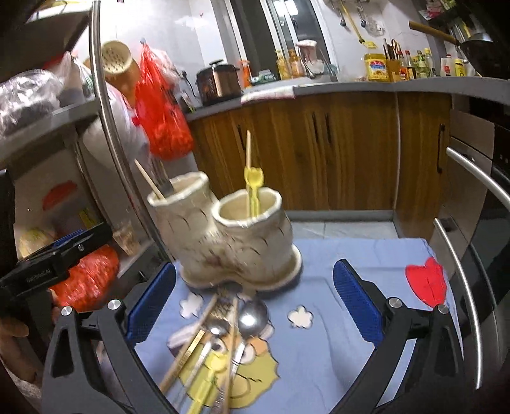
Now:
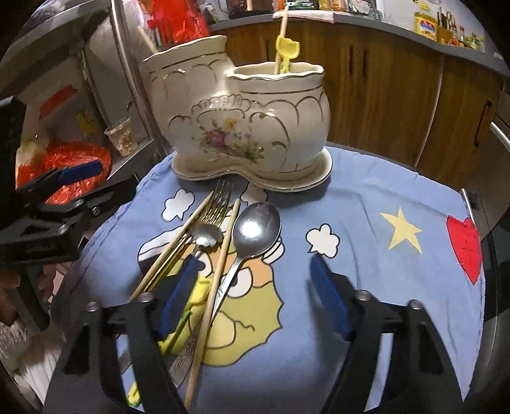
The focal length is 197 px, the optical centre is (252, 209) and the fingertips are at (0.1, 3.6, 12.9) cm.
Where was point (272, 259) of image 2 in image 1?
[265, 336]
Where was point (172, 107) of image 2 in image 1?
[179, 241]
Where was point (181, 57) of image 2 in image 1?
[181, 207]
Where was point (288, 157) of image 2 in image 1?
[265, 269]
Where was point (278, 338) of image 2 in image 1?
[279, 385]
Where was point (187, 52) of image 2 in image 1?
[184, 202]
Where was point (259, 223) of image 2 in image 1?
[253, 315]
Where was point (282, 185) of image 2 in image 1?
[266, 284]
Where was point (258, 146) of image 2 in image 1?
[244, 265]
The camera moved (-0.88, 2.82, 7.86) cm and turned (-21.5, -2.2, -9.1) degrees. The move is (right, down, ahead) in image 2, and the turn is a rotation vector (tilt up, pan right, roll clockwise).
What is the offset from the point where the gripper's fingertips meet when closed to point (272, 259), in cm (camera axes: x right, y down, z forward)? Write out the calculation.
Match in image 1: (265, 336)
Lens distortion: too large to triangulate
Estimated depth: about 15.3 cm
Right of the camera = (x - centre x) * depth / focal length = (272 - 252) * 15.3 / 197 = 1.6 cm
Down from the camera = (y - centre y) * depth / focal length = (259 - 209) * 15.3 / 197 = 3.9 cm
From the fingertips = (right, down, depth) - fingertips = (1.6, 3.9, 15.3) - (0.1, 3.6, 12.9) = (1.5, 0.3, 2.4) cm
If I closed now, would that point be between the fingertips? no
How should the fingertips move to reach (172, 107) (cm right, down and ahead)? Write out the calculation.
Match in image 1: (179, 241)
Lens distortion: too large to triangulate
Estimated depth: about 14.0 cm
Right of the camera: about -6.7 cm
Down from the camera: about -8.5 cm
From the fingertips = (right, down, depth) - fingertips = (-6.7, -8.5, 14.0) - (0.1, 3.6, 12.9) = (-6.8, -12.1, 1.1) cm
If I closed now, would that point be between the fingertips? no
